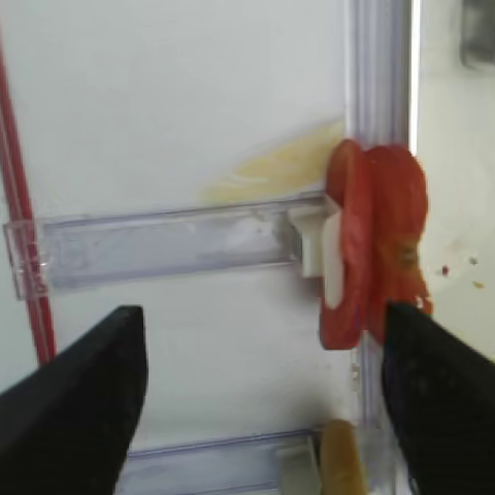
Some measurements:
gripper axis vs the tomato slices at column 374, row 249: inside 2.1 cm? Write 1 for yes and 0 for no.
0

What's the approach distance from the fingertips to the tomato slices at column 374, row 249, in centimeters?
approx. 9.1 cm

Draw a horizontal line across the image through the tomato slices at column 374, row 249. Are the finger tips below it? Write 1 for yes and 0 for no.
1

